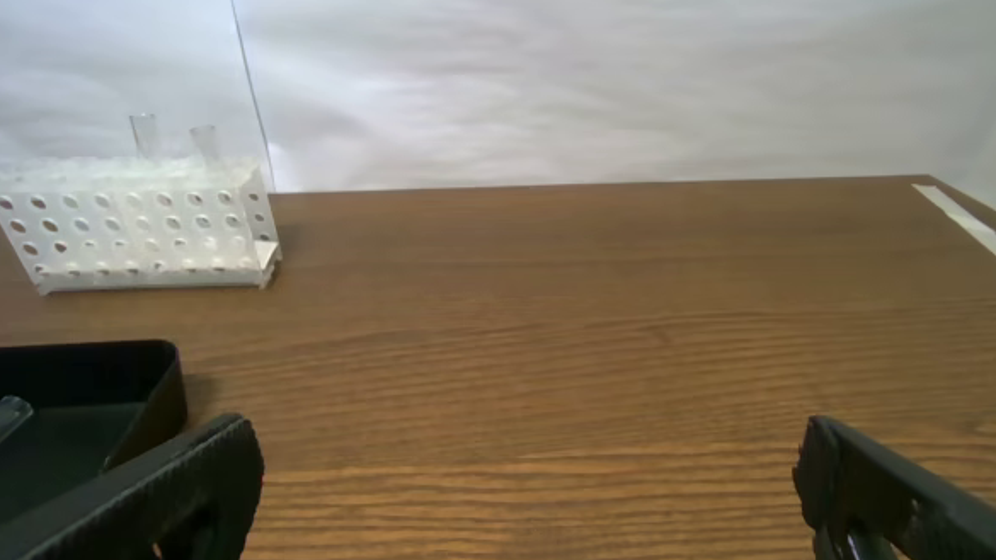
Euclidean distance to the black tray at <104, 392> from fingertips: 347mm
